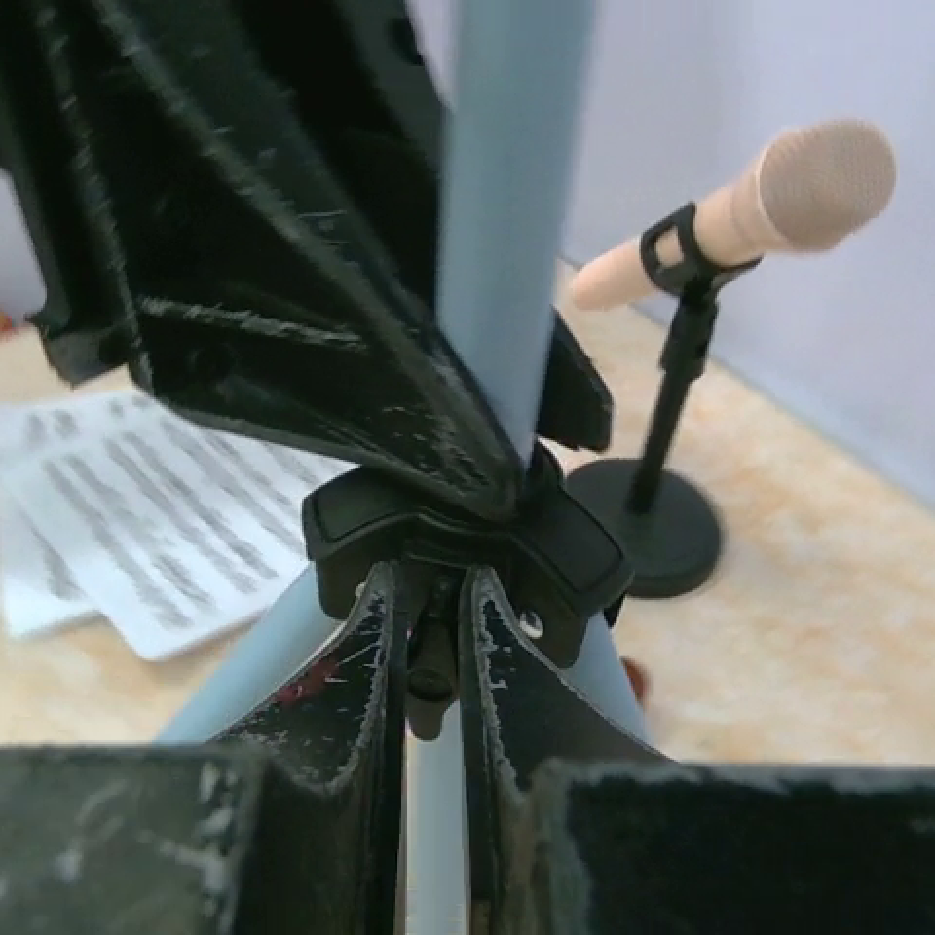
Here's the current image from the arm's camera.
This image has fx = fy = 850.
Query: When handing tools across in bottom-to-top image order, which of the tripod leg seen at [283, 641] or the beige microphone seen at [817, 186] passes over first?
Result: The tripod leg
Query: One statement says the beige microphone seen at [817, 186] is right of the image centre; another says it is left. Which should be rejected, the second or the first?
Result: The second
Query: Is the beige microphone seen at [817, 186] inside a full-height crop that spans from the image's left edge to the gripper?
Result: No
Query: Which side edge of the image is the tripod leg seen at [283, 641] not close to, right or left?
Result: Right
